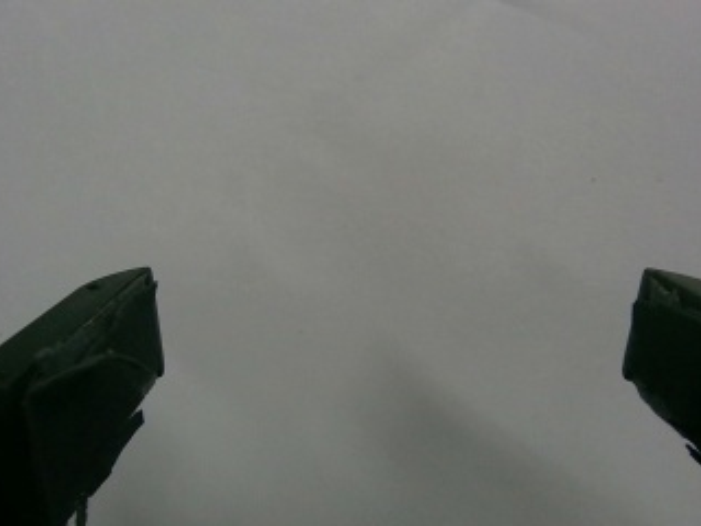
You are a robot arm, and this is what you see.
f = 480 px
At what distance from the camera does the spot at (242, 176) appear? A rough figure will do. 190 mm
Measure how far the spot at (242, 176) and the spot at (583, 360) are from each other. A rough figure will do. 141 mm
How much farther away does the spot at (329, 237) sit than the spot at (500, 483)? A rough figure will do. 37 mm
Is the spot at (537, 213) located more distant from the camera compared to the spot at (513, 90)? nope
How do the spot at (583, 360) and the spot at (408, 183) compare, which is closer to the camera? the spot at (583, 360)
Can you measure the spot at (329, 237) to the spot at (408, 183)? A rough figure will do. 39 mm
